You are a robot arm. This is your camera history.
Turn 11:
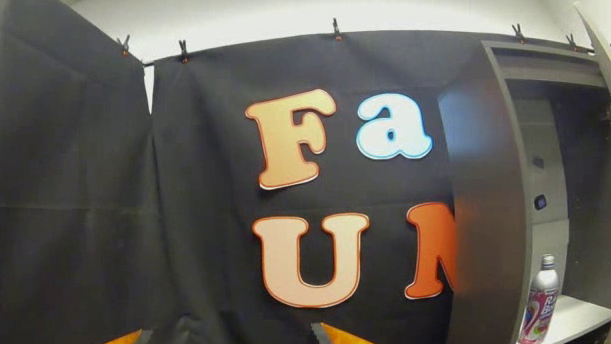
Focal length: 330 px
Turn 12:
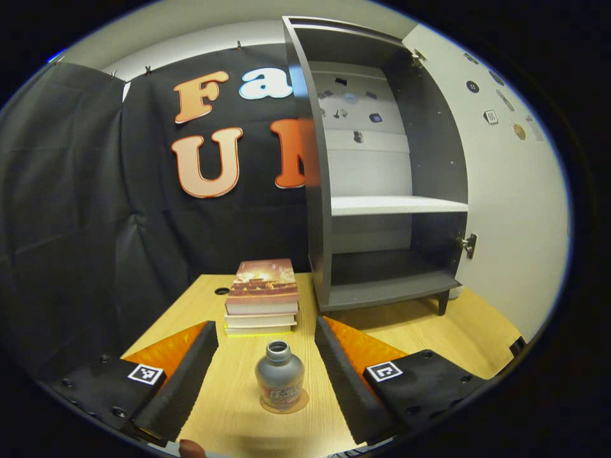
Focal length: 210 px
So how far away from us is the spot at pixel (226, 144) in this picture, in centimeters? ~72.3 cm
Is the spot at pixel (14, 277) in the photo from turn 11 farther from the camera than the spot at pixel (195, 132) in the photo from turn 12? no
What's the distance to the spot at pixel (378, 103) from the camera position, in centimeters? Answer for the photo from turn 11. ~100.2 cm
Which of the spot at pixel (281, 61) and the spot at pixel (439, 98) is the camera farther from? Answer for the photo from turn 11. the spot at pixel (281, 61)
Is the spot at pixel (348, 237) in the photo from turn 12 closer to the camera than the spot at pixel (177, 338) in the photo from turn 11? yes
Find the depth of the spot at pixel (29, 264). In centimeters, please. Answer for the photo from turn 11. ~40.0 cm
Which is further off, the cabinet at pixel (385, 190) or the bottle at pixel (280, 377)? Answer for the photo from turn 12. the cabinet
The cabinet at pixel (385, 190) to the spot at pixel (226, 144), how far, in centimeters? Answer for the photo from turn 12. ~64.7 cm
